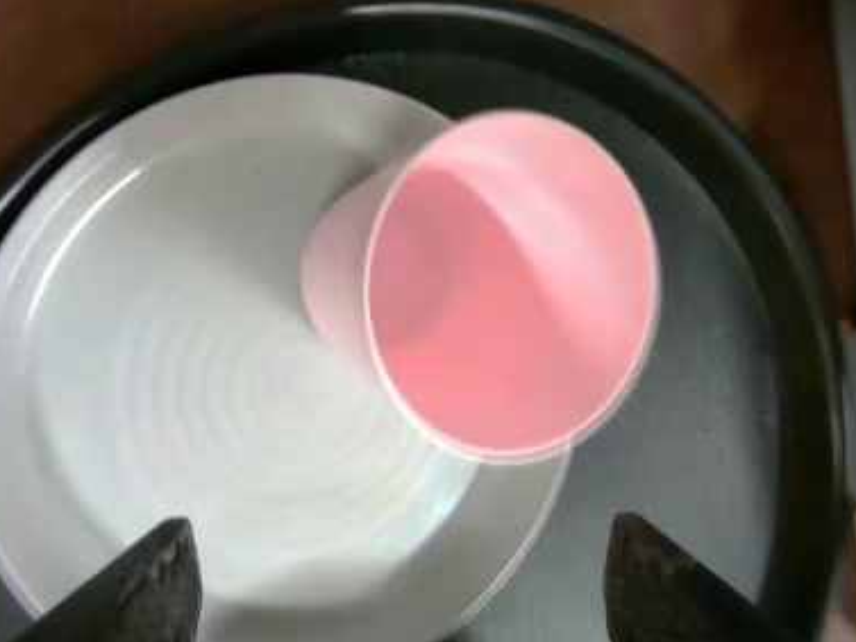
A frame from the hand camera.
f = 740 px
In photo terms, if a rope tied to the black tray at pixel (x=711, y=459) is pulled rightwards, does the black tray at pixel (x=711, y=459) move away from the centre or toward the centre?
away from the centre
Pulling the black tray at pixel (x=711, y=459) to centre it in the picture: is the trailing edge its right or left side?
right
